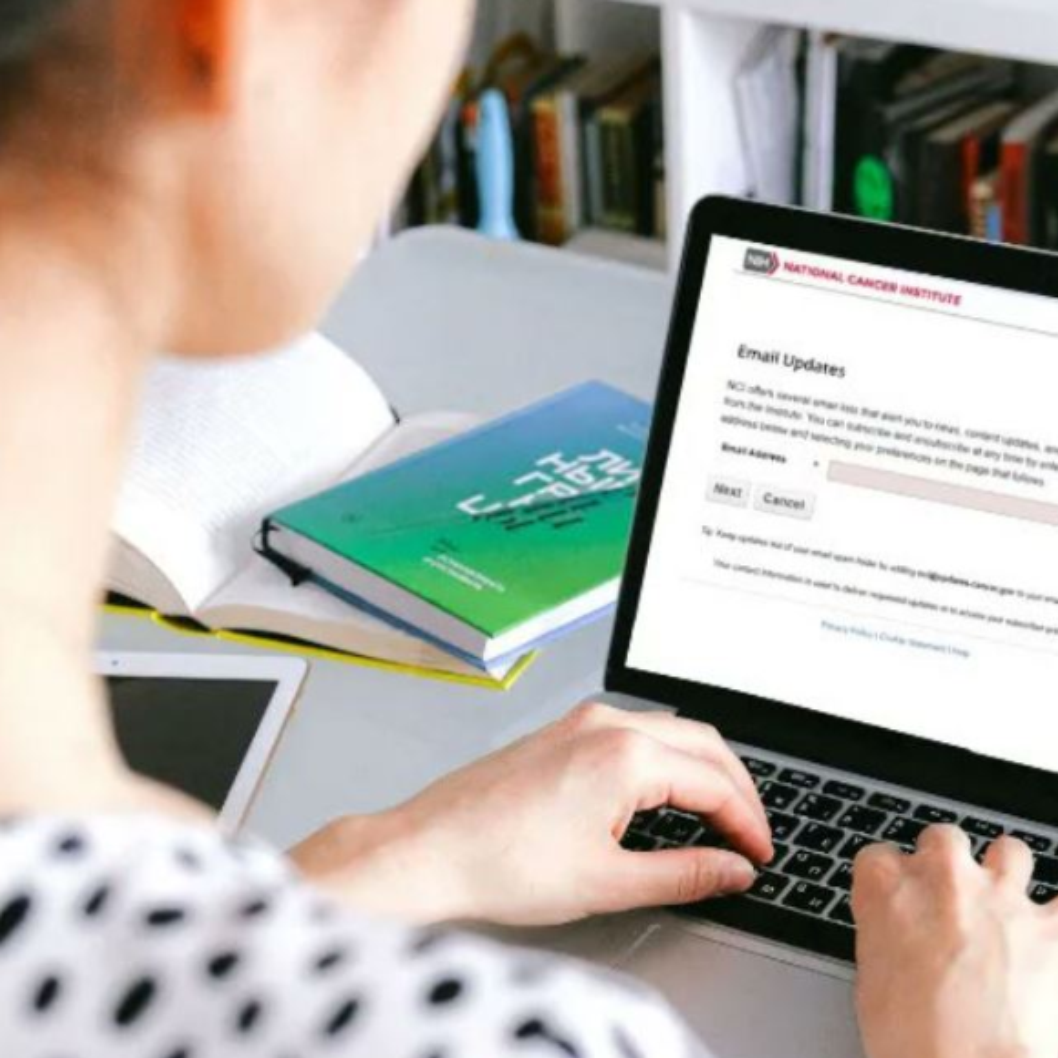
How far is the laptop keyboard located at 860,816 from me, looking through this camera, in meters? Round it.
1.6
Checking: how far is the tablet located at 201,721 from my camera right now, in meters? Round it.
1.7
